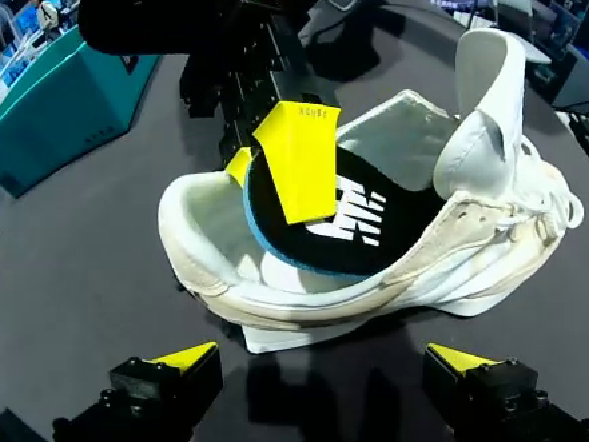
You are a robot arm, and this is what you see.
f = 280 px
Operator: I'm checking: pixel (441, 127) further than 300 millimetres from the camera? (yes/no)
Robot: No.
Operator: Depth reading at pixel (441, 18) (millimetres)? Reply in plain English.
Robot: The z-distance from the camera to pixel (441, 18) is 429 millimetres.
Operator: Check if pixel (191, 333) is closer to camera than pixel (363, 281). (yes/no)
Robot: No.
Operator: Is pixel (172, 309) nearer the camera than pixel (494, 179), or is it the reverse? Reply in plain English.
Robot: From the camera's viewpoint, the closer of pixel (172, 309) and pixel (494, 179) is pixel (494, 179).
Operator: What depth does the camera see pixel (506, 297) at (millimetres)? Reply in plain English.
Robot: From the viewpoint of this photo, pixel (506, 297) is 167 millimetres away.
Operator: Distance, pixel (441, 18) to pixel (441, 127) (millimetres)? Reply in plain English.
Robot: As the crow flies, pixel (441, 18) to pixel (441, 127) is 551 millimetres.
